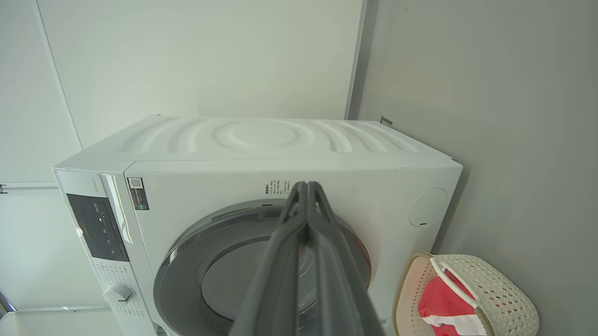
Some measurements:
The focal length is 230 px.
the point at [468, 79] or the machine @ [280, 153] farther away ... the point at [468, 79]
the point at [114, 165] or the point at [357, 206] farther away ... the point at [357, 206]
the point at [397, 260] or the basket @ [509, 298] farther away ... the point at [397, 260]
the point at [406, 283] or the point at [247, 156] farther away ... the point at [406, 283]
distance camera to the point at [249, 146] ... 17 inches
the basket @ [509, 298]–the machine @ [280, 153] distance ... 17 inches
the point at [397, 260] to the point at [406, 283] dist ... 2 inches
